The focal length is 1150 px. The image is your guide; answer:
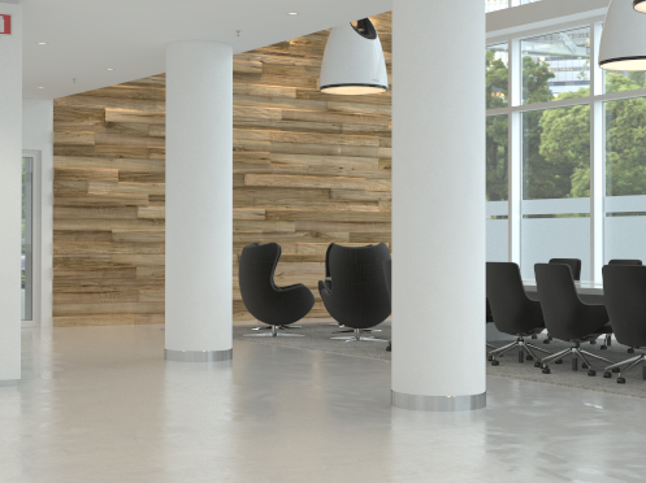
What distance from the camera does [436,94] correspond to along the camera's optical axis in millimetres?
7844

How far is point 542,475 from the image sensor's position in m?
5.66

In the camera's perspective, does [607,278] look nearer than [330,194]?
Yes

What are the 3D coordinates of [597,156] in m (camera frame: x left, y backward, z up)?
(-3.80, -16.00, 1.18)

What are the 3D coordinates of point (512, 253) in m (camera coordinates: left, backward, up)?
(-2.83, -17.25, -0.18)

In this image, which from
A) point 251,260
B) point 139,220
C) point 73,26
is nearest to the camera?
point 73,26

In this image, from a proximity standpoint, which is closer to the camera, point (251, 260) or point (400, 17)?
point (400, 17)

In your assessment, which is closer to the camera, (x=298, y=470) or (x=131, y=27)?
(x=298, y=470)

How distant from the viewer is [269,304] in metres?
13.7

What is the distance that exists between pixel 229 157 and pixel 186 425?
4525 millimetres

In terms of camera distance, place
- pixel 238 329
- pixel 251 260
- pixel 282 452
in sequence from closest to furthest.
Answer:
pixel 282 452, pixel 251 260, pixel 238 329

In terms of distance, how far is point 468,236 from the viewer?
789cm

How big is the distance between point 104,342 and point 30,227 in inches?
120

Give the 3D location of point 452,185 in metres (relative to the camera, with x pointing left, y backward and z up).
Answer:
(-0.88, -7.85, 0.39)

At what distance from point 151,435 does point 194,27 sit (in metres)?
4.78

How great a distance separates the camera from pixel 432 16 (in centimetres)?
785

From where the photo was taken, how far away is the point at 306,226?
17.6m

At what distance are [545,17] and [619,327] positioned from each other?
7819 mm

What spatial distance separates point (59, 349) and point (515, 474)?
758 centimetres

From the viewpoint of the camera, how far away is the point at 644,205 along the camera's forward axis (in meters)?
15.5

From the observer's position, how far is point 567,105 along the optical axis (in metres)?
16.5

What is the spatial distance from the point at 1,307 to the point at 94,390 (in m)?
1.01

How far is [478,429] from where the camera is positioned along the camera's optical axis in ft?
23.2
